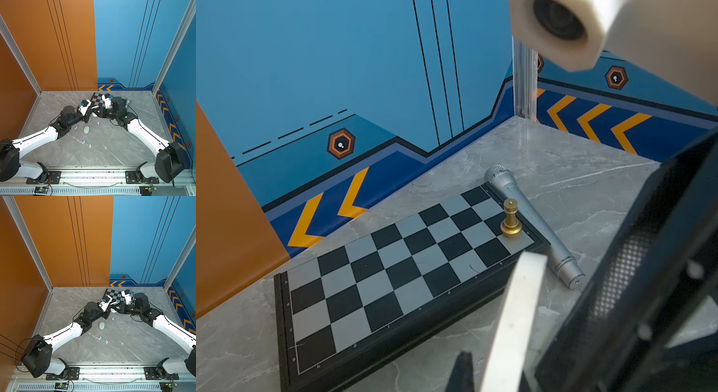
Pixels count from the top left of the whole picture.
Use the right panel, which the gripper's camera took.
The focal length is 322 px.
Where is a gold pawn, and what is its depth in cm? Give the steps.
Pixel: (510, 218)
Edges: (511, 198), (511, 237)
Size in the image = 237 − 198 = 39 px
True size ≈ 5.1 cm
Distance from the camera = focal length × true size ÷ size in the image = 322 × 5.1 ÷ 39 = 42.1 cm
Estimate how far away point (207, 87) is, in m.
0.369
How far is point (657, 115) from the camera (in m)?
0.631
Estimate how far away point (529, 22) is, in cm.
11.1
